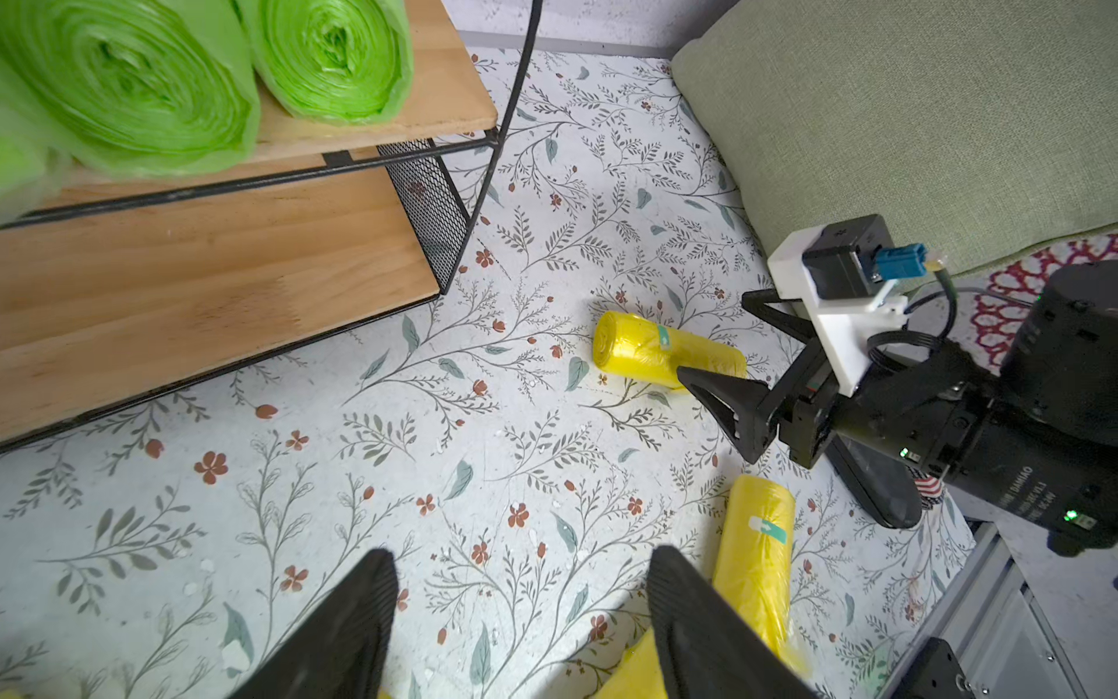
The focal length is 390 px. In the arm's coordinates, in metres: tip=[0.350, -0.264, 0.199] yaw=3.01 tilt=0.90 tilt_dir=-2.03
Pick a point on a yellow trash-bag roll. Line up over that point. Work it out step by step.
Yellow trash-bag roll: at (642, 350)
Spot straight below the gripper: (426, 528)
Offset right in the picture ≈ 0.159 m
Offset up in the picture ≈ 0.126 m
Picture right, in the arm's axes = (cos(yaw), sin(yaw)) = (cos(3.01), sin(3.01)) = (-0.991, 0.131)
Picture up, in the arm's axes = (-sin(yaw), cos(yaw)) = (-0.131, -0.991)
Move = offset right × picture right + offset up × picture up = 0.159 × (-0.991, 0.131) + 0.126 × (-0.131, -0.991) = (-0.174, -0.104) m
New position = tip + move = (0.350, -0.264) + (-0.174, -0.104) = (0.176, -0.368) m
Length of the move = √((-0.174)² + (-0.104)²) = 0.203 m
Lined up before the move (within 0.02 m)? 0.203 ≥ 0.02, so no
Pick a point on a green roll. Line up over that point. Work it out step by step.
Green roll: at (332, 49)
Spot straight below the gripper: (426, 528)
Offset right in the picture ≈ -0.067 m
Offset up in the picture ≈ 0.143 m
Picture right, in the arm's axes = (cos(yaw), sin(yaw)) = (cos(3.01), sin(3.01)) = (-0.991, 0.131)
Picture up, in the arm's axes = (-sin(yaw), cos(yaw)) = (-0.131, -0.991)
Move = offset right × picture right + offset up × picture up = -0.067 × (-0.991, 0.131) + 0.143 × (-0.131, -0.991) = (0.048, -0.150) m
New position = tip + move = (0.350, -0.264) + (0.048, -0.150) = (0.398, -0.414) m
Length of the move = √(0.048² + (-0.150)²) = 0.157 m
Lined up before the move (within 0.02 m)? 0.157 ≥ 0.02, so no
